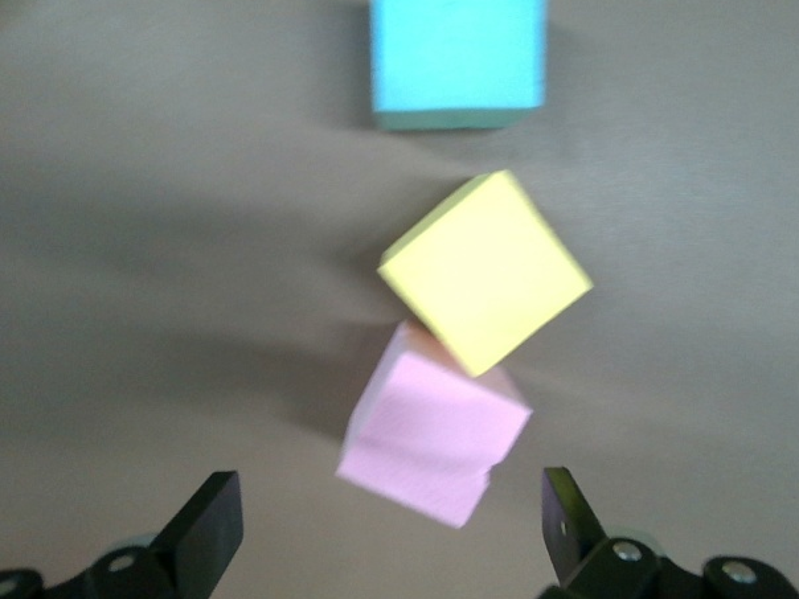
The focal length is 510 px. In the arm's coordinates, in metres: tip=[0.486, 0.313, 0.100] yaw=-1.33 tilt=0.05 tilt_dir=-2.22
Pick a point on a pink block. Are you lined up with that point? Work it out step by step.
Pink block: pixel (430, 429)
Where the gripper would land: (395, 416)
Offset right in the picture ~ 0.015 m
Offset up in the picture ~ -0.006 m
Picture right, in the arm's axes = (cos(yaw), sin(yaw)) = (cos(-1.33), sin(-1.33)) = (0.238, -0.971)
Picture up, in the arm's axes = (-sin(yaw), cos(yaw)) = (0.971, 0.238)
Move = offset right * picture right + offset up * picture up = 0.015 * (0.238, -0.971) + (-0.006) * (0.971, 0.238) = (-0.002, -0.016) m
Goal = tip + move = (0.486, 0.313) + (-0.002, -0.016) = (0.484, 0.297) m
Distance to move = sqrt((-0.002)**2 + (-0.016)**2) = 0.016 m
Lined up (within 0.02 m)? 0.016 < 0.02, so yes
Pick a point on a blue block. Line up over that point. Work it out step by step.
Blue block: pixel (457, 35)
Where the gripper would land: (395, 416)
Offset right in the picture ~ 0.025 m
Offset up in the picture ~ 0.147 m
Picture right, in the arm's axes = (cos(yaw), sin(yaw)) = (cos(-1.33), sin(-1.33)) = (0.238, -0.971)
Picture up, in the arm's axes = (-sin(yaw), cos(yaw)) = (0.971, 0.238)
Move = offset right * picture right + offset up * picture up = 0.025 * (0.238, -0.971) + 0.147 * (0.971, 0.238) = (0.149, 0.011) m
Goal = tip + move = (0.486, 0.313) + (0.149, 0.011) = (0.635, 0.324) m
Distance to move = sqrt(0.149**2 + 0.011**2) = 0.149 m
Lined up already (within 0.02 m)? 0.149 >= 0.02, so no
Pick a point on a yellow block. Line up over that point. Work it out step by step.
Yellow block: pixel (483, 270)
Where the gripper would land: (395, 416)
Offset right in the picture ~ 0.035 m
Offset up in the picture ~ 0.060 m
Picture right, in the arm's axes = (cos(yaw), sin(yaw)) = (cos(-1.33), sin(-1.33)) = (0.238, -0.971)
Picture up, in the arm's axes = (-sin(yaw), cos(yaw)) = (0.971, 0.238)
Move = offset right * picture right + offset up * picture up = 0.035 * (0.238, -0.971) + 0.060 * (0.971, 0.238) = (0.067, -0.020) m
Goal = tip + move = (0.486, 0.313) + (0.067, -0.020) = (0.553, 0.293) m
Distance to move = sqrt(0.067**2 + (-0.020)**2) = 0.070 m
Lined up already (within 0.02 m)? 0.070 >= 0.02, so no
